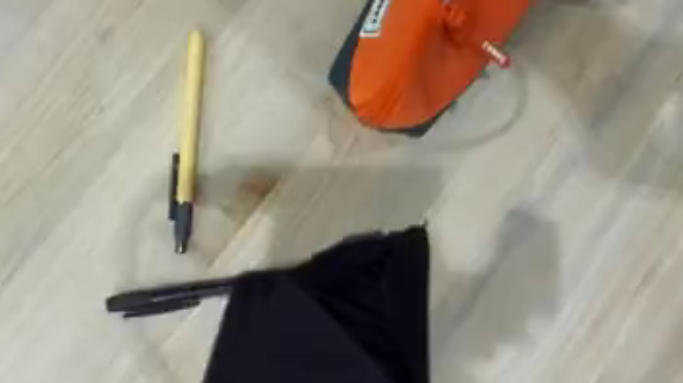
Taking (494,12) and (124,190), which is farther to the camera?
(124,190)

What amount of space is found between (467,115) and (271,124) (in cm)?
13.5

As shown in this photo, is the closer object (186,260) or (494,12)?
(494,12)

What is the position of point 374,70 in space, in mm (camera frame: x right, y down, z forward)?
(20, -73, 426)

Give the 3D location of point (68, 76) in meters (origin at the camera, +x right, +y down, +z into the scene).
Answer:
(-0.173, -0.074, 0.479)

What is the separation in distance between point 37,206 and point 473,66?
11.35 inches

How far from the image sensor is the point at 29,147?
0.474 metres

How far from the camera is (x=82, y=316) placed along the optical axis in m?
0.469

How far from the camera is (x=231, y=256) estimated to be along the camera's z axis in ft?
1.560

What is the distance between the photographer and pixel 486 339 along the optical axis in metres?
0.480

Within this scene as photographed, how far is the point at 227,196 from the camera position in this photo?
0.478 meters

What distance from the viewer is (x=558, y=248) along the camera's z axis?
487 millimetres

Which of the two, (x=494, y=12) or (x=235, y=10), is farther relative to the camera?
(x=235, y=10)

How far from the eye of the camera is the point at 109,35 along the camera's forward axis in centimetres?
48.1

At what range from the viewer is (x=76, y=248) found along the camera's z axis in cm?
47.2

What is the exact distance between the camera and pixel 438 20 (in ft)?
1.298

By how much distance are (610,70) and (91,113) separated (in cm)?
35.8

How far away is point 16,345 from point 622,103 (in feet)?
1.432

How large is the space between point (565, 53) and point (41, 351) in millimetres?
402

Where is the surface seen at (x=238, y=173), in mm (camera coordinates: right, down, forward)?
(-67, -12, 480)

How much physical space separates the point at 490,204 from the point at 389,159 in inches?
3.05
